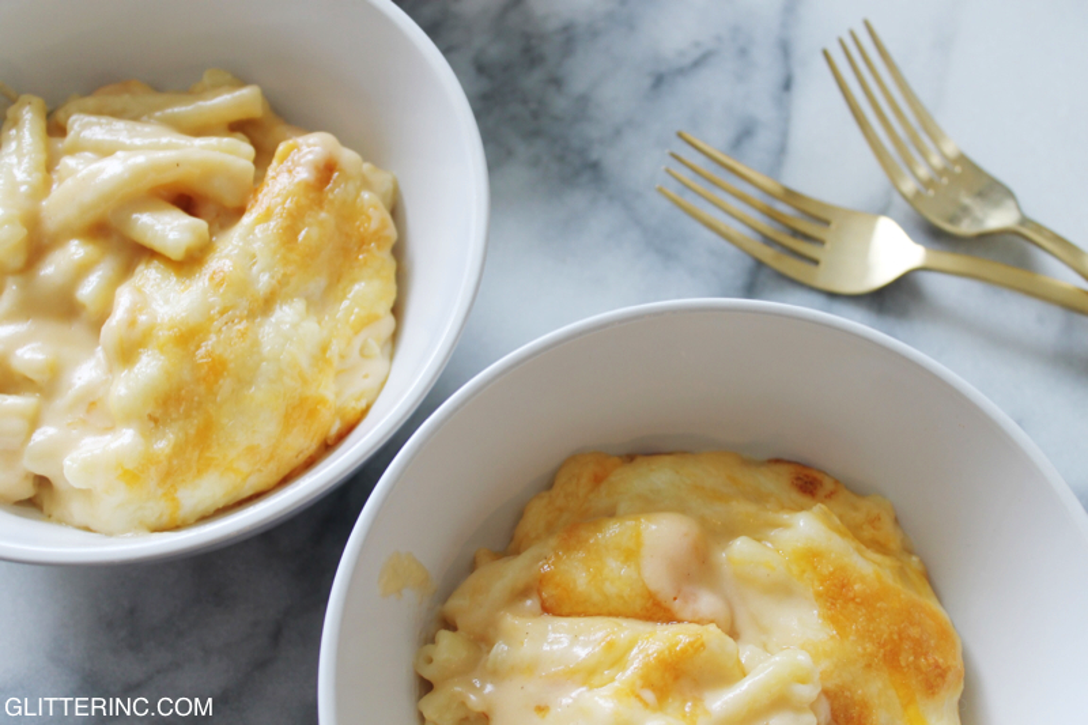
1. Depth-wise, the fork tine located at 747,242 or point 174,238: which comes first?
point 174,238
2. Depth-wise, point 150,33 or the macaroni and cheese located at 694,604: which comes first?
the macaroni and cheese located at 694,604
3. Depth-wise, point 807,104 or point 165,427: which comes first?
point 165,427
